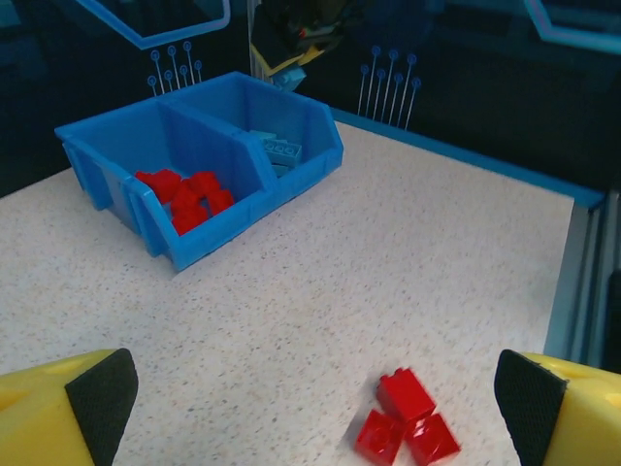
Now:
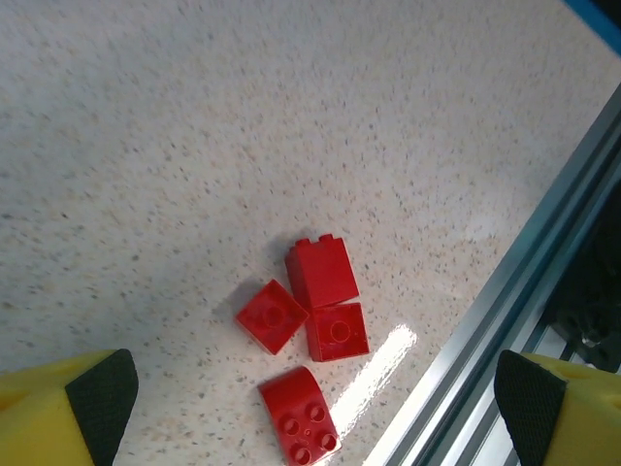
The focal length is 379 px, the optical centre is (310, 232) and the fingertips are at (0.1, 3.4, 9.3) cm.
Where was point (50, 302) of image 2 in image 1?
[227, 463]
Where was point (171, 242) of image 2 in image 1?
[294, 403]
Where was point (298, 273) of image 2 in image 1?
[388, 402]
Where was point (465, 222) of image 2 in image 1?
[499, 338]
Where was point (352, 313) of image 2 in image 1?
[437, 421]
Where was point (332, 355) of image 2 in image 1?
[432, 458]
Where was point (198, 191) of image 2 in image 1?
[303, 364]
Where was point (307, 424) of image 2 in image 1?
out of view
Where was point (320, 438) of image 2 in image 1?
out of view
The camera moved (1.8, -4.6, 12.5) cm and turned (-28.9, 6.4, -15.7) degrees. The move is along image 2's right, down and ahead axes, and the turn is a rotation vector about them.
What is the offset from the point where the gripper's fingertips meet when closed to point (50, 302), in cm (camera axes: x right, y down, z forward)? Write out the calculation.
Match in image 1: (227, 463)
Lens distortion: small
Without the rotation = (227, 463) rotated by (28.9, -6.4, 15.7) degrees = (166, 222)
Parallax in x = 166 - 50 = 116 px
Pixels from centre = 166 - 310 = -144 px
Depth = (focal length * move right - pixels from centre * move ahead) / parallax = (379 * 1.8 - (-144) * 12.5) / 116 = (682.2 - (-1800)) / 116 = 2482.2 / 116 = 21.4 cm
Right of the camera ≈ -14.9 cm
Down from the camera ≈ 4.0 cm
Offset = (right, down, depth) - fingertips = (-14.9, 4.0, 21.4) - (0.1, 3.4, 9.3) = (-15.0, 0.6, 12.1) cm
Between the fingers? no
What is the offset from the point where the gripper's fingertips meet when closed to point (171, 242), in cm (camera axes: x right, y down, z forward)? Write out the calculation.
Match in image 1: (294, 403)
Lens distortion: small
Without the rotation = (294, 403) rotated by (28.9, -6.4, 15.7) degrees = (236, 189)
Parallax in x = 236 - 171 = 65 px
Pixels from centre = 236 - 310 = -74 px
Depth = (focal length * move right - pixels from centre * move ahead) / parallax = (379 * 1.8 - (-74) * 12.5) / 65 = (682.2 - (-925)) / 65 = 1607.2 / 65 = 24.7 cm
Right of the camera = (x - centre x) * depth / focal length = (171 - 310) * 24.7 / 379 = -9.1 cm
Down from the camera = (y - centre y) * depth / focal length = (242 - 232) * 24.7 / 379 = 0.7 cm
Offset = (right, down, depth) - fingertips = (-9.1, 0.7, 24.7) - (0.1, 3.4, 9.3) = (-9.2, -2.7, 15.4) cm
Between the fingers? no
